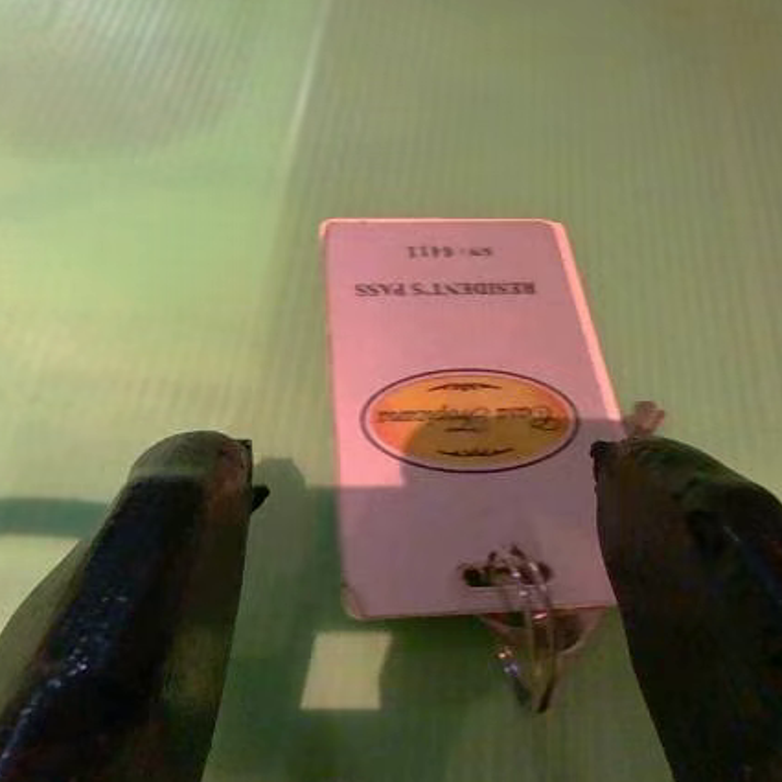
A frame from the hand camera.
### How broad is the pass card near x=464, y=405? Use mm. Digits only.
48

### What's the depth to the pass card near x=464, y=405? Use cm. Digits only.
12.3

